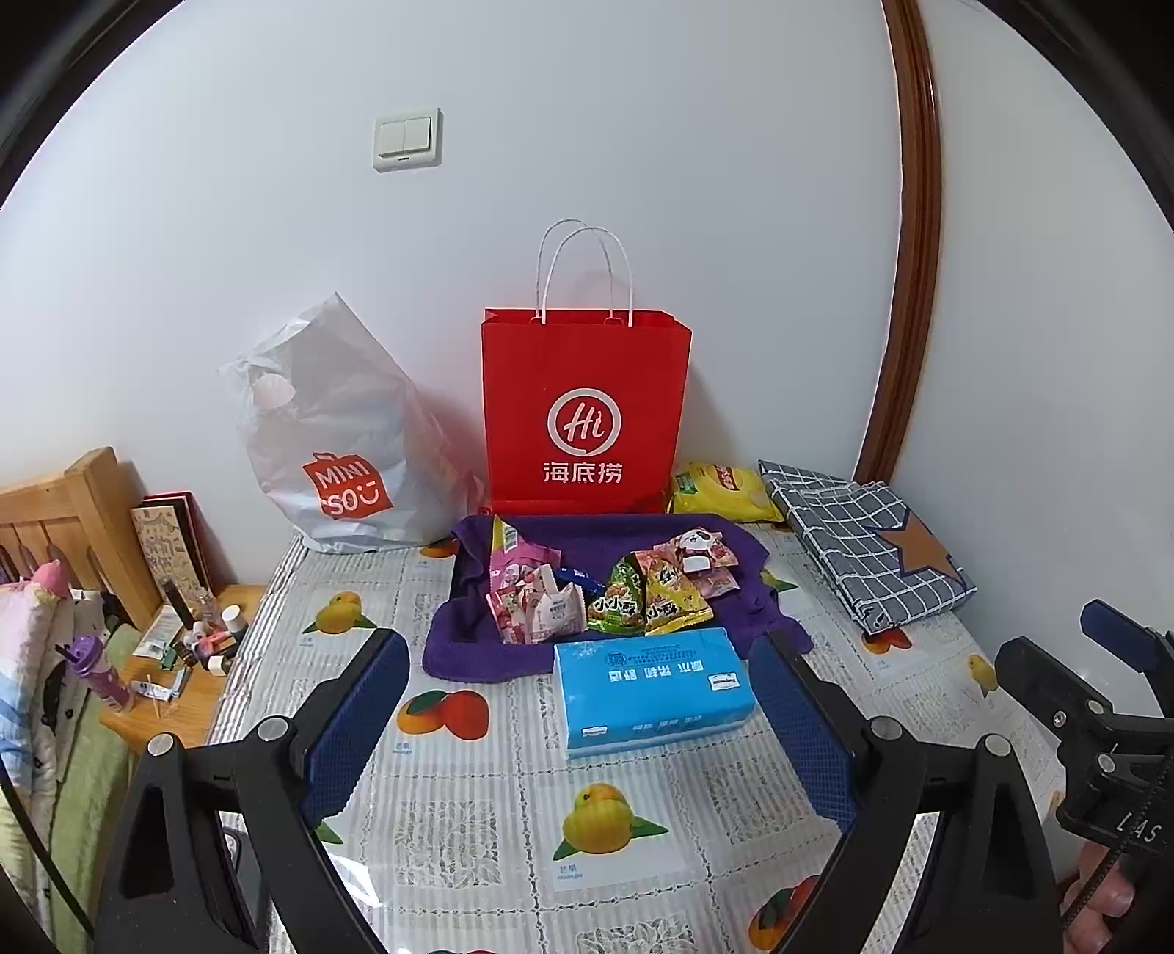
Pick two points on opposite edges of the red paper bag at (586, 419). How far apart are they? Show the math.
Actual size ≈ 25.6 cm
Endpoints: (586, 310), (586, 513)
Size in the image = 513 − 310 = 203 px
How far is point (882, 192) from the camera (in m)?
0.48
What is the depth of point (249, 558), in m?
0.67
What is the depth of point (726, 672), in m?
0.34
